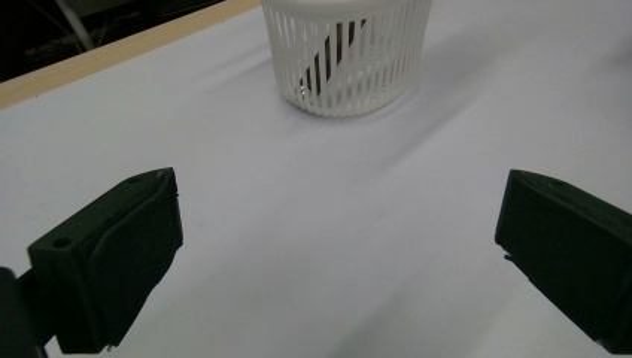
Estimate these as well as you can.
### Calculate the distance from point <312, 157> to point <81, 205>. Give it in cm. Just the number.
15.6

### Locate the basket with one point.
<346, 57>

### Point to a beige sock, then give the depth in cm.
can't see any beige sock

